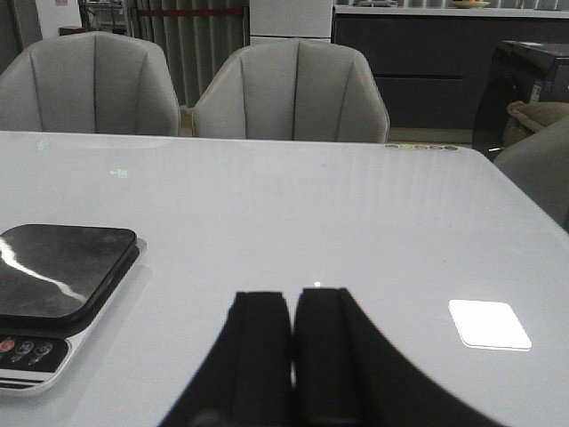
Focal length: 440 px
Prompt: Of the spot at (x=131, y=48) and the scale located at (x=62, y=268), which one is farther from the camera?
(A) the spot at (x=131, y=48)
(B) the scale located at (x=62, y=268)
Response: (A) the spot at (x=131, y=48)

Prompt: Give me the range from the camera to the spot at (x=85, y=198).
(A) 61.5cm
(B) 135.2cm
Response: (A) 61.5cm

Prompt: From where the camera stands, is the spot at (x=127, y=321) or the spot at (x=525, y=122) closer?
(A) the spot at (x=525, y=122)
(B) the spot at (x=127, y=321)
Response: (B) the spot at (x=127, y=321)

Prompt: Which is farther out, the spot at (x=105, y=193) or the spot at (x=423, y=345)?
(A) the spot at (x=105, y=193)
(B) the spot at (x=423, y=345)
Response: (A) the spot at (x=105, y=193)

